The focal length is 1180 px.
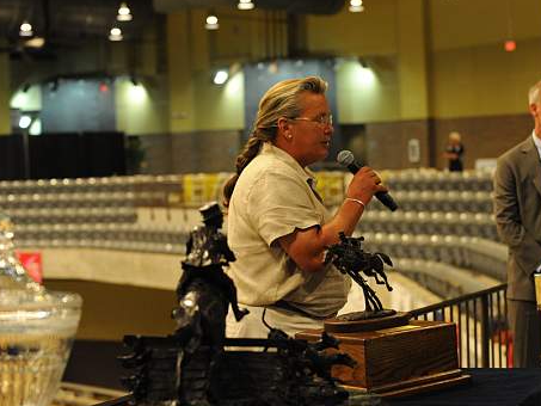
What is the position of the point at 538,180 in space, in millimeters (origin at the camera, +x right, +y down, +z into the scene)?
(1069, -88, 4704)

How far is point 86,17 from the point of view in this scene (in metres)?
23.7

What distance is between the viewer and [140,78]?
27318mm

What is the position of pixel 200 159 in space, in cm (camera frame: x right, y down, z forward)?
(-157, -97, 2640)

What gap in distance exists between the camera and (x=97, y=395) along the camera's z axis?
17.7m

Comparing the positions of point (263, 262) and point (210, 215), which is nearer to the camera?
point (210, 215)

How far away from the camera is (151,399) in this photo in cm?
192

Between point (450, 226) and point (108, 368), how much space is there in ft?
30.2

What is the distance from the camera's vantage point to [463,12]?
21970mm

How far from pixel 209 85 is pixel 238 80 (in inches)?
32.6

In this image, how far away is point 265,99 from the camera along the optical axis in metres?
2.94

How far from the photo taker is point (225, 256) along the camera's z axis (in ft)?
6.39

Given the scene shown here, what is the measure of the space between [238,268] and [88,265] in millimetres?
14773

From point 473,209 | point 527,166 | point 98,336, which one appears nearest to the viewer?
point 527,166

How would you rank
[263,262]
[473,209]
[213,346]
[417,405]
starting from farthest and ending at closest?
[473,209]
[263,262]
[417,405]
[213,346]

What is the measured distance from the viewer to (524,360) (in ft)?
14.6

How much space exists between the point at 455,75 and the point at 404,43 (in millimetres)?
1242

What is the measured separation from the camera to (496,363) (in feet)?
23.1

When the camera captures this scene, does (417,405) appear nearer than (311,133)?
Yes

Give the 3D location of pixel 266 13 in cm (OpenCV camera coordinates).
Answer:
(-8, -400, 2500)

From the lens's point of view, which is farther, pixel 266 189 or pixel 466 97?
pixel 466 97

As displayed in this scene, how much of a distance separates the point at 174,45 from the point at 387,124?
621 centimetres

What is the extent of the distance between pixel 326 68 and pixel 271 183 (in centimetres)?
2149
